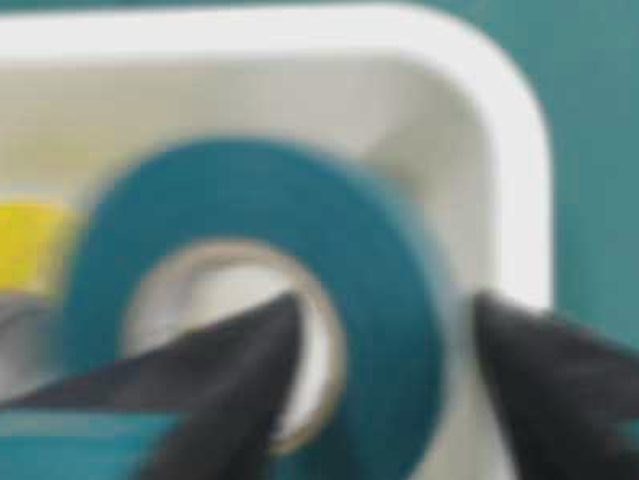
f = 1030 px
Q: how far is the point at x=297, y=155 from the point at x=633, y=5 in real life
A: My estimate is 10.9 cm.
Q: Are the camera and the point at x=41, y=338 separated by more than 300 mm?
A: No.
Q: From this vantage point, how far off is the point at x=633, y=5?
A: Estimated at 22.5 cm.
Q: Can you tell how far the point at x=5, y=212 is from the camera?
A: The camera is 21.5 cm from the point at x=5, y=212.
